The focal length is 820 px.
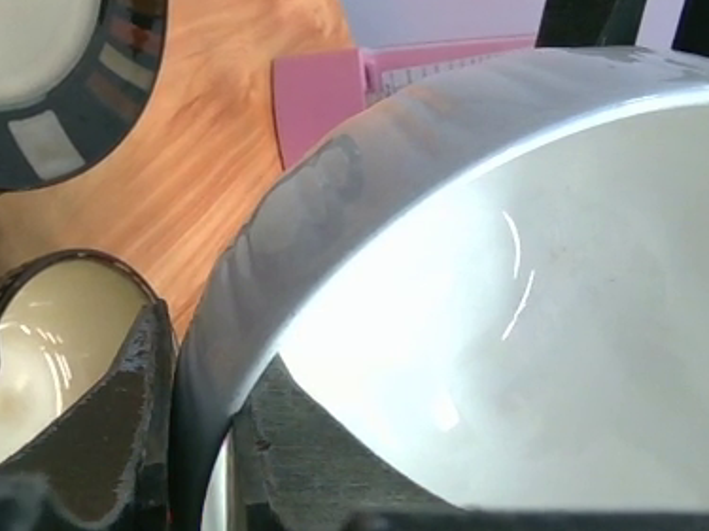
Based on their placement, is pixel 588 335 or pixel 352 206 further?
pixel 588 335

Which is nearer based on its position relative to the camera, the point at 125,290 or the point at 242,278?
the point at 242,278

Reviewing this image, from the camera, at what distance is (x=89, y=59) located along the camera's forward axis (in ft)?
1.087

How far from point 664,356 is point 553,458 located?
0.030m

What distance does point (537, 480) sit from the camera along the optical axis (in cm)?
17.7

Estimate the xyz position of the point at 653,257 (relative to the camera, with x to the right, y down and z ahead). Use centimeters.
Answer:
(5.5, -0.2, 16.6)

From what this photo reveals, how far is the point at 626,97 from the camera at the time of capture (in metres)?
0.096

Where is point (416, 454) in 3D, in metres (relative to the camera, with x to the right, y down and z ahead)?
(0.012, 0.038, 0.173)

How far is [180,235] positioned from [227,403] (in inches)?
14.64

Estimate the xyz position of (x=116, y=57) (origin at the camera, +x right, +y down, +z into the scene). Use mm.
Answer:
(-104, -91, 342)

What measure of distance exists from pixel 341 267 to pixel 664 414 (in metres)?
0.105

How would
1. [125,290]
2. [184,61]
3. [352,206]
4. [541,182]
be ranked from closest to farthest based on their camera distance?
[352,206]
[541,182]
[125,290]
[184,61]

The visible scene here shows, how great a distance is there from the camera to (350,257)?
94mm

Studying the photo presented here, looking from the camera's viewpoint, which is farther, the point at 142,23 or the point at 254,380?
the point at 142,23

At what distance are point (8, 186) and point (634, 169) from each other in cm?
20.9

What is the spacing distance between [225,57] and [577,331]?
0.401m

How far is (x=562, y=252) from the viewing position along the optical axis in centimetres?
17.0

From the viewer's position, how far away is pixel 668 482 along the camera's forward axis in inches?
6.75

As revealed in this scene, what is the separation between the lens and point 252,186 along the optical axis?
0.538 metres

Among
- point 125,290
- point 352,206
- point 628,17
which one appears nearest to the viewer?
point 352,206

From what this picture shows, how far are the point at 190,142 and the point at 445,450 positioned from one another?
1.125 feet

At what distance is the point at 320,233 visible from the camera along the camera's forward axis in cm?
10.0

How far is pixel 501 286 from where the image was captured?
173 mm
